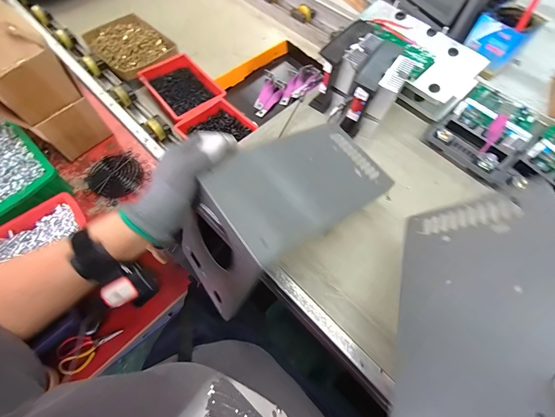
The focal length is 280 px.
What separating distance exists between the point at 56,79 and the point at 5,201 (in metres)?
0.213

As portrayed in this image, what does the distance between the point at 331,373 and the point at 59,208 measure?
862mm

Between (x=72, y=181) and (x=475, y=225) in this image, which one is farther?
(x=72, y=181)

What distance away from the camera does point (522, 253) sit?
0.874 ft

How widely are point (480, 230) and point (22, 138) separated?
0.690 metres

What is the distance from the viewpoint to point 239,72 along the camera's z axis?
0.706 meters

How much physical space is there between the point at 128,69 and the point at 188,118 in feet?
0.777

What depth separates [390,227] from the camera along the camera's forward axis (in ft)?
1.632

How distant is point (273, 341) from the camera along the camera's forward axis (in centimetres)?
107.5

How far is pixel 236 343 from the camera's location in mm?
495

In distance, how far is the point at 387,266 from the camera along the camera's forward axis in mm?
466

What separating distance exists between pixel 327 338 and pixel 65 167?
0.559 meters

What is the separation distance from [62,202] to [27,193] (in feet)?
0.156

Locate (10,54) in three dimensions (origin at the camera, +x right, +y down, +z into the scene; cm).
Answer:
(-38.2, -21.9, 39.9)

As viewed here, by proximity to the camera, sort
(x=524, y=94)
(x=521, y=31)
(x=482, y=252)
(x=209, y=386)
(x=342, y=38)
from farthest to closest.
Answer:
(x=524, y=94) → (x=521, y=31) → (x=342, y=38) → (x=482, y=252) → (x=209, y=386)

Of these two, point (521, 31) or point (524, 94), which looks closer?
point (521, 31)

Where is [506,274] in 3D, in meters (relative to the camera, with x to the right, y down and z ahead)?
(0.218, 0.062, 0.269)

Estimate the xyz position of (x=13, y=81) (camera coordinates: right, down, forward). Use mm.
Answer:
(-396, -189, 419)

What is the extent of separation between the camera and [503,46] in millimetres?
588

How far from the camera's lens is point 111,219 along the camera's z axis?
31.0 cm

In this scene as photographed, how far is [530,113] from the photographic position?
1.834 feet

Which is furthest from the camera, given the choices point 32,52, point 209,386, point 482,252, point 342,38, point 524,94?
point 524,94

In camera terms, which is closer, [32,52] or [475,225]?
[475,225]
